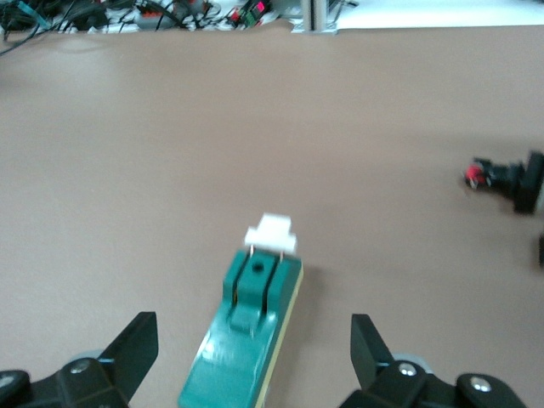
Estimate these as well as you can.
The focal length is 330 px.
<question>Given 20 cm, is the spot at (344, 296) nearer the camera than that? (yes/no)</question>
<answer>No.</answer>
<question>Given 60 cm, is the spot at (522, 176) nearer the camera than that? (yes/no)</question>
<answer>Yes.</answer>
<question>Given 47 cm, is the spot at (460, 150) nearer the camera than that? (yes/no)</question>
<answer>Yes.</answer>
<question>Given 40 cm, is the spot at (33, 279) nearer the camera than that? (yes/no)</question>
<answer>Yes.</answer>
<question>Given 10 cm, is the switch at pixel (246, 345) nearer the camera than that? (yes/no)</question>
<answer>No.</answer>
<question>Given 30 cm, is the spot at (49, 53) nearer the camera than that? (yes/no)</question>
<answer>No.</answer>
